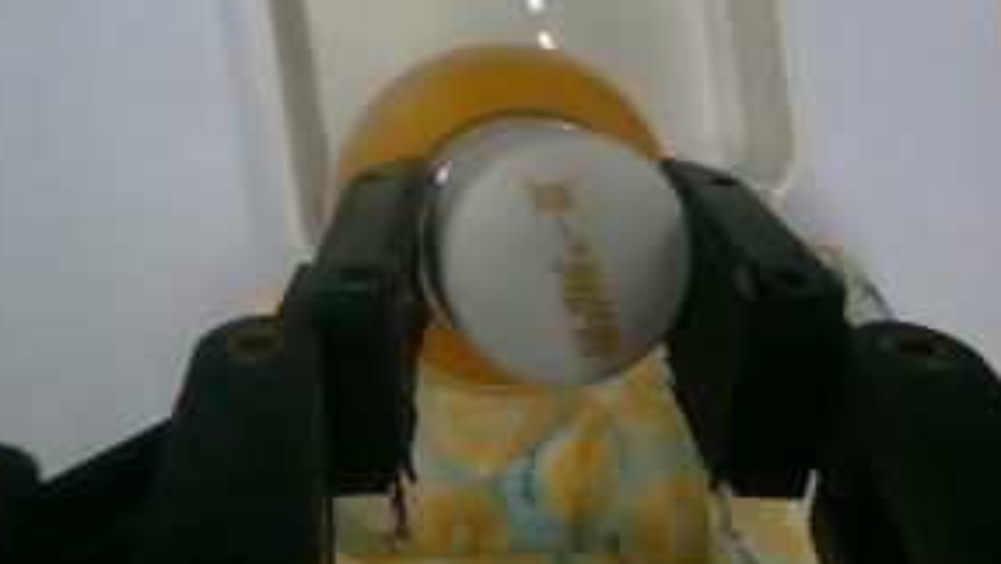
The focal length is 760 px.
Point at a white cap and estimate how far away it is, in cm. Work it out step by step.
Location: (554, 229)
Edge pixels: (428, 252), (687, 252)
Apparent size = 687 - 428 = 259 px
Real size ≈ 3.1 cm
Distance = focal length * real size / apparent size = 760 * 3.1 / 259 = 9.1 cm
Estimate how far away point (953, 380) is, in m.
0.065
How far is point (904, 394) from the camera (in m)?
0.064
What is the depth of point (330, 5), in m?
0.304
